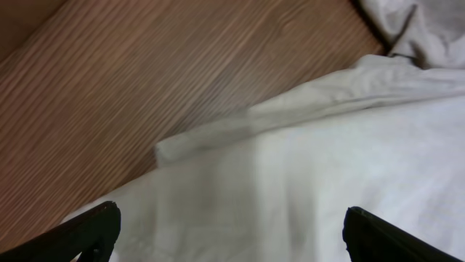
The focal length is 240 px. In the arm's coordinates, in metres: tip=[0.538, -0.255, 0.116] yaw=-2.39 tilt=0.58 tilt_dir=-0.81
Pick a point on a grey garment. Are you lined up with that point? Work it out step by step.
Grey garment: pixel (420, 25)
Spot straight below the gripper: (232, 186)
Gap right in the image ≈ 0.182 m
Gap up in the image ≈ 0.156 m
Image right, in the arm's axes = (cos(yaw), sin(yaw)) = (cos(-2.39), sin(-2.39)) = (-0.731, -0.683)
Image up, in the arm's axes = (-sin(yaw), cos(yaw)) = (0.683, -0.731)
Move = gap right * image right + gap up * image up = 0.182 * (-0.731, -0.683) + 0.156 * (0.683, -0.731) = (-0.026, -0.238) m
Target = tip + move = (0.538, -0.255) + (-0.026, -0.238) = (0.512, -0.493) m
Length of the move = sqrt((-0.026)^2 + (-0.238)^2) = 0.239 m
Lined up (within 0.02 m)? 0.239 >= 0.02, so no
